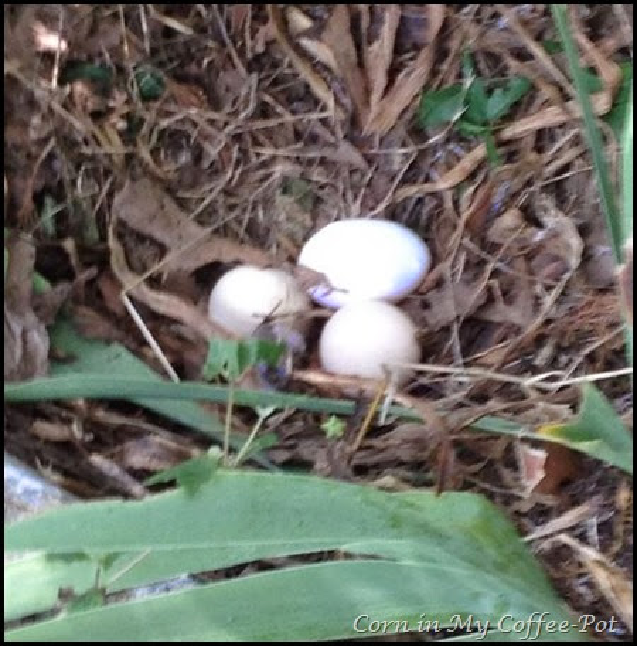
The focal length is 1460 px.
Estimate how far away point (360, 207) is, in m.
0.70
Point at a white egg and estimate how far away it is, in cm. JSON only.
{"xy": [365, 261], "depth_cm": 65.3}
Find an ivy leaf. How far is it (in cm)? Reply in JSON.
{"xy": [239, 357], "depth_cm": 60.0}
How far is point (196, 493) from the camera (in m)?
0.50
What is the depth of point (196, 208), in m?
0.71
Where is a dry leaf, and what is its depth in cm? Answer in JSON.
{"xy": [177, 230], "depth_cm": 69.7}
